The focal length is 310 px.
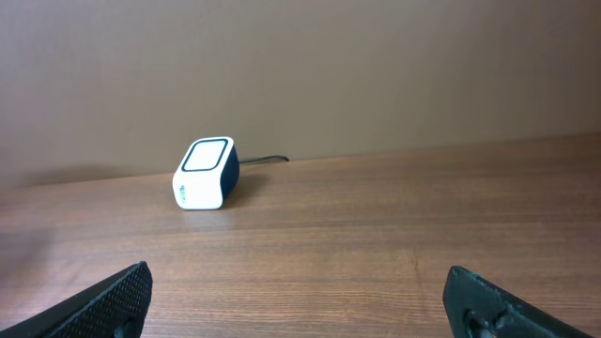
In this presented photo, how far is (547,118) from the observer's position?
0.549 metres

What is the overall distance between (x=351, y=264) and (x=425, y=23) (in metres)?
0.410

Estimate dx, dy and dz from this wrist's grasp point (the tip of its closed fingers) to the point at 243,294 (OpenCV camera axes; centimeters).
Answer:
(-6.0, 10.6, 24.3)

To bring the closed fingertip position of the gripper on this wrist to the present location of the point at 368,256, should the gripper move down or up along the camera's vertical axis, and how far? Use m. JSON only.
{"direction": "down", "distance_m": 0.071}

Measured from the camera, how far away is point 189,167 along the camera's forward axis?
1.716 ft

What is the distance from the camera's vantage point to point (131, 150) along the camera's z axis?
2.254 feet

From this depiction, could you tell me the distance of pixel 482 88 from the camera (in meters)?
0.539

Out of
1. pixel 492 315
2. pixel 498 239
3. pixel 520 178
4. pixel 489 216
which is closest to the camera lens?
pixel 492 315

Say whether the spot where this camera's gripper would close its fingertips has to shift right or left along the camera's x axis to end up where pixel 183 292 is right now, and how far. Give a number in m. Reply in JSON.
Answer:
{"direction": "left", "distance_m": 0.134}

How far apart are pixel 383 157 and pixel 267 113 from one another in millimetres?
245

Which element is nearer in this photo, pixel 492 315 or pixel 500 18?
pixel 492 315

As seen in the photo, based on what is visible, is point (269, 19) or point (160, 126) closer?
point (269, 19)

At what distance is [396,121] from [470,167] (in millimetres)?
153

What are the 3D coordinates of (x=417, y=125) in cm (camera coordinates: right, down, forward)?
(23.0, -8.2, 58.3)

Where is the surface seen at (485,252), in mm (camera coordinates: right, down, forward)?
(210, 95, 339)

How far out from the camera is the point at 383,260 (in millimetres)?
351

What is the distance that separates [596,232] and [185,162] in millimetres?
574

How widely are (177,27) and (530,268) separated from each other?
63.0 centimetres

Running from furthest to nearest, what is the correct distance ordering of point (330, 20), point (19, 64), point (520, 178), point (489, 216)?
point (19, 64), point (330, 20), point (520, 178), point (489, 216)

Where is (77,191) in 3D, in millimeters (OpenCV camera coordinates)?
(-502, 53, 688)

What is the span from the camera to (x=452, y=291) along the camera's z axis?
9.0cm

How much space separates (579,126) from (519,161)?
6.35 inches

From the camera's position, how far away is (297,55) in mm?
550

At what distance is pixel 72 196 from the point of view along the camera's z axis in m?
0.665

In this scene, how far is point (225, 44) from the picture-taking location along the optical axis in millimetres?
556

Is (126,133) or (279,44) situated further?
(126,133)

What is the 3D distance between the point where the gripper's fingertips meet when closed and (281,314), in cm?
24.1
